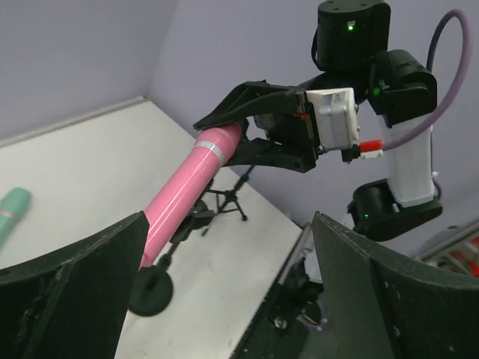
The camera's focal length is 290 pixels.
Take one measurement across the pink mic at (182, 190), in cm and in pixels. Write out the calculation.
True span ≈ 3.2 cm
Endpoints: (168, 180), (196, 200)
Span in pixels = sqrt((196 - 168)^2 + (200 - 180)^2) = 34 px
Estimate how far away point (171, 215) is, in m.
0.259
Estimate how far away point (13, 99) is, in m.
0.648
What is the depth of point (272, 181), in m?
1.011
